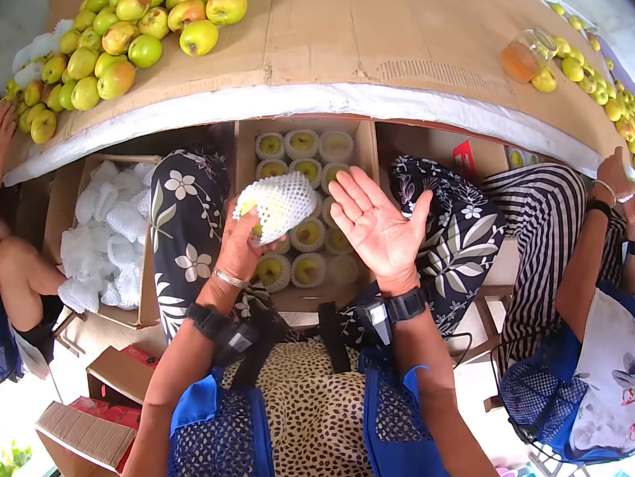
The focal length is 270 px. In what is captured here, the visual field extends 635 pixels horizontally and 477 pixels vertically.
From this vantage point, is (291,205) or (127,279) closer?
(291,205)

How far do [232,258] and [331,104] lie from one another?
231mm

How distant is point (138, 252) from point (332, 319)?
492mm

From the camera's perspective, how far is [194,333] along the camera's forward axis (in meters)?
0.283

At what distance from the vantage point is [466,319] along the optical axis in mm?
749

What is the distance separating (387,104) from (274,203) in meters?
0.200

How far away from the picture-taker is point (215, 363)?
30.5 cm

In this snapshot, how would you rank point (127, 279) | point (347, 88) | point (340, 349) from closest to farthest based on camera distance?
point (347, 88) < point (340, 349) < point (127, 279)

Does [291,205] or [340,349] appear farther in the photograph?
[340,349]

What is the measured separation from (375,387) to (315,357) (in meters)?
0.109

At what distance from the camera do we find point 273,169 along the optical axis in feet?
2.001

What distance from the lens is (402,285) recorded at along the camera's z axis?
326mm

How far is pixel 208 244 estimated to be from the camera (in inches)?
13.09

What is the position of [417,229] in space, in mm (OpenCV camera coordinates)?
(120, -11, 305)

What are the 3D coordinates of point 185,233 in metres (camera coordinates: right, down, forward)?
(-0.165, -0.008, 0.303)

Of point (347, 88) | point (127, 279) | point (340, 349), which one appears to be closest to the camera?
point (347, 88)

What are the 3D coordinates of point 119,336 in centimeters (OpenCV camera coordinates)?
(-72.4, 34.9, 71.8)

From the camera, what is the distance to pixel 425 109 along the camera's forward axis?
311mm

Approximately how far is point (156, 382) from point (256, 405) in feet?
0.490

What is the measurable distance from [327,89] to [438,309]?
1.117 feet

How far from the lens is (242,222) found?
0.301 m

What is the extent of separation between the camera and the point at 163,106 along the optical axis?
0.998ft
